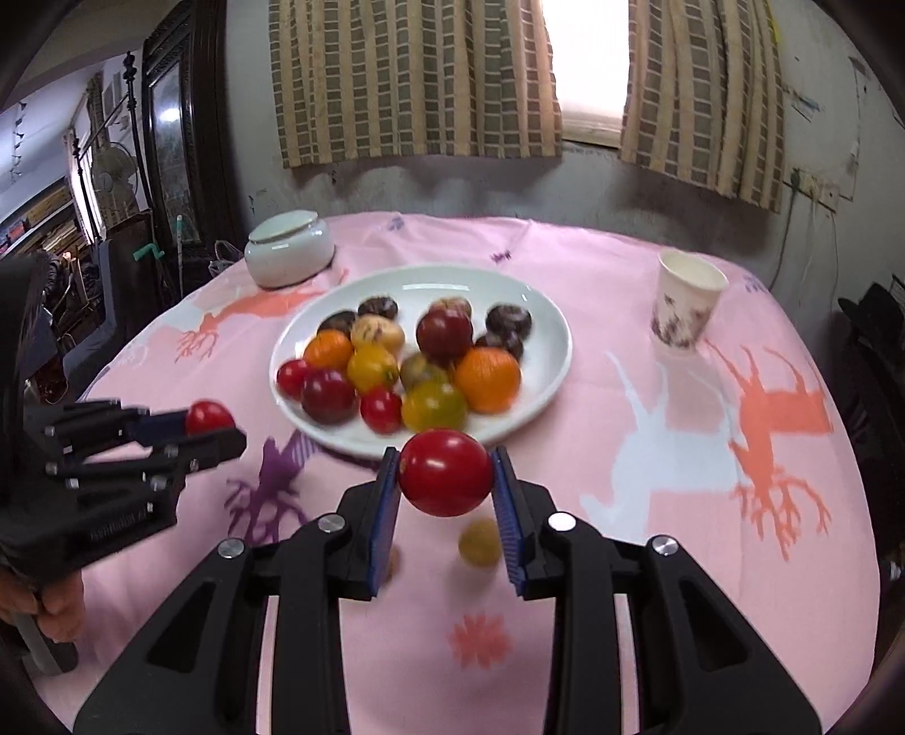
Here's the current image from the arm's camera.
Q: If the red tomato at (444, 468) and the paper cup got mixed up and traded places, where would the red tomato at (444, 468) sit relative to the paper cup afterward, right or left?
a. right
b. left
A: a. right
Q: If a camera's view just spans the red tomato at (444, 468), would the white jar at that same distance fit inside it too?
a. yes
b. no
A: b. no
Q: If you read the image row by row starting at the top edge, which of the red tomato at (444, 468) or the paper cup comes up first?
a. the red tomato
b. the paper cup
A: b. the paper cup
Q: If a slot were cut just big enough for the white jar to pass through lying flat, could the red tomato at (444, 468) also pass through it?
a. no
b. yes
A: b. yes
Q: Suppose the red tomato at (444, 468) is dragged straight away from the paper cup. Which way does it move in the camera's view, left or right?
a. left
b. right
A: a. left
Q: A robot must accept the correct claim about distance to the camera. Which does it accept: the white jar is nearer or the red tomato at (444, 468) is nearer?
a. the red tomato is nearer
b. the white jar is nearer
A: a. the red tomato is nearer
